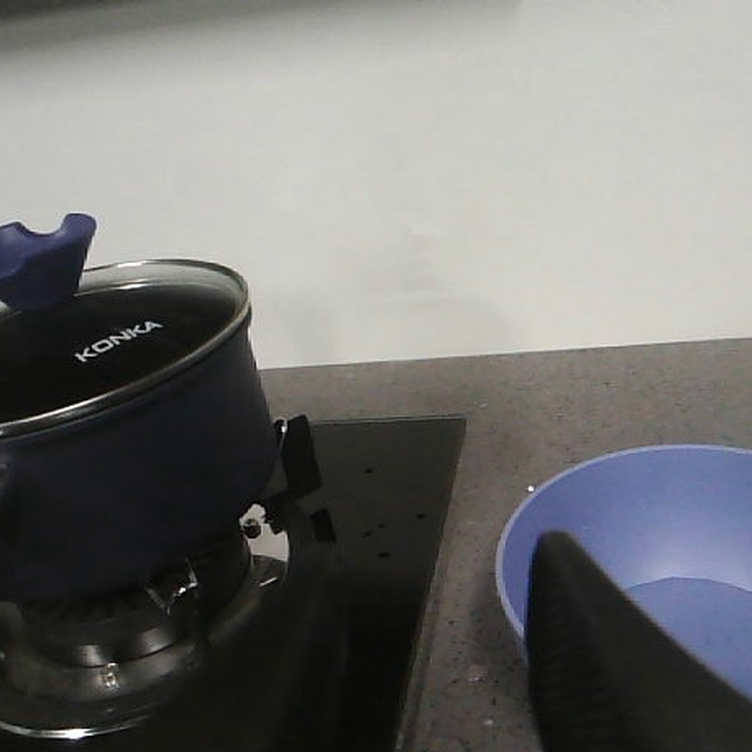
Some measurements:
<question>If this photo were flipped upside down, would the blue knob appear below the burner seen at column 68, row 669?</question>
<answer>yes</answer>
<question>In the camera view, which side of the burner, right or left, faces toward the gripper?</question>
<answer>right</answer>
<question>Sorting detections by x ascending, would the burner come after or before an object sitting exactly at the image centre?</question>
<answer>before</answer>
